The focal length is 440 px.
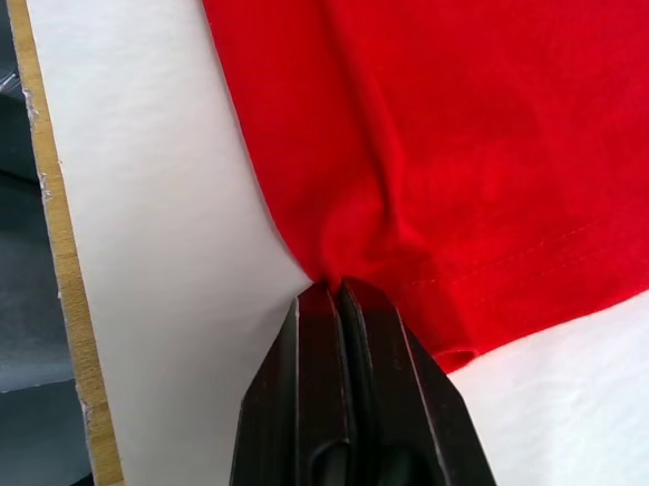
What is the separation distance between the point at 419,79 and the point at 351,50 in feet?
0.06

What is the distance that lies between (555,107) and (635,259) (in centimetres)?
4.1

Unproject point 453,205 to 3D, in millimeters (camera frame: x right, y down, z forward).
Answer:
(29, -9, 101)

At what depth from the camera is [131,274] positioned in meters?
0.10

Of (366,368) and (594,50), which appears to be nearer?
(366,368)

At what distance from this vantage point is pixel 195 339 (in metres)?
0.10

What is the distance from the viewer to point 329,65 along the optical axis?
0.362 ft

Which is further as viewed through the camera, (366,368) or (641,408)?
(641,408)

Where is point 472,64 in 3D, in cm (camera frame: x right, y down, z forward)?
(3.8, -4.6, 11.2)

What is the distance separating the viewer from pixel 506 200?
103 mm

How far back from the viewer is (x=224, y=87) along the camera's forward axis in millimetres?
112

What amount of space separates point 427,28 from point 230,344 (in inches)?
3.66

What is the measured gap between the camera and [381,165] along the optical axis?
0.331ft

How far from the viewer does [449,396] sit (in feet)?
0.21

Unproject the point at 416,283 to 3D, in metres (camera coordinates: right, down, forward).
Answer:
(0.020, 0.009, 0.096)

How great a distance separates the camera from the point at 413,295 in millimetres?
95

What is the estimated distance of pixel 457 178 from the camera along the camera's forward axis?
10.2 cm

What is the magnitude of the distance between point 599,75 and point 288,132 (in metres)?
0.08

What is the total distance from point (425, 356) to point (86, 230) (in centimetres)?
7.9
